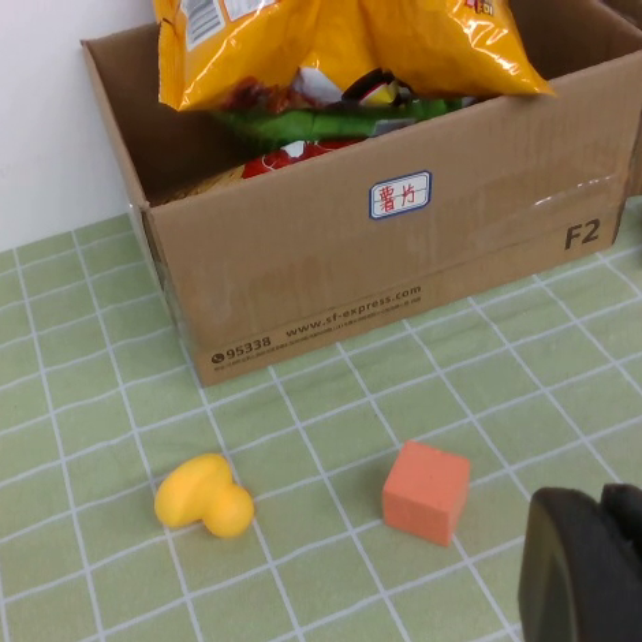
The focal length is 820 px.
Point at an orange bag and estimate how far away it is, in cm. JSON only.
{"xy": [230, 53], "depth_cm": 46.4}
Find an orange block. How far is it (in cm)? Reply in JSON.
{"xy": [426, 484], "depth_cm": 44.2}
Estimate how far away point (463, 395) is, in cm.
52.2
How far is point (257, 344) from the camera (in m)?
0.532
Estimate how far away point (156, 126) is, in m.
0.637
